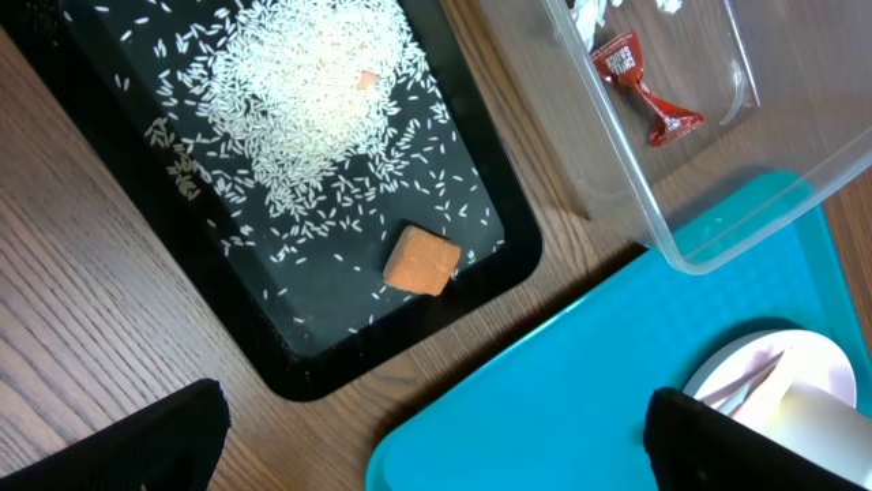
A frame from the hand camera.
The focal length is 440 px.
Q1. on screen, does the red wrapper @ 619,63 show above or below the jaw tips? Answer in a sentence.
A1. In the image, the red wrapper @ 619,63 is above the jaw tips.

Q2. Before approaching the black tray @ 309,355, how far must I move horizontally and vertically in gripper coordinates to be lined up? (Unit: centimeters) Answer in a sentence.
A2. In the gripper's own frame, pointing the fingers straight at the black tray @ 309,355 calls for a shift of 8.5 cm left and 12.2 cm down.

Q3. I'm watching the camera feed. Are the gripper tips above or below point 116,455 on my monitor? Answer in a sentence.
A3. In the photo, the gripper tips are above point 116,455.

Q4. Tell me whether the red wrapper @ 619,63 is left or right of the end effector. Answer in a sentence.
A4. In this image, the red wrapper @ 619,63 sits on the gripper's right.

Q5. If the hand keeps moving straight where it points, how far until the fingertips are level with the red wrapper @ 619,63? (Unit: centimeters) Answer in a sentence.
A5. The approach depth from the fingertips to the red wrapper @ 619,63 is about 23.3 cm.

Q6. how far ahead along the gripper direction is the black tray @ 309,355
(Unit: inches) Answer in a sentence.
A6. The along-axis distance from the fingertips to the black tray @ 309,355 works out to 6.4 in.

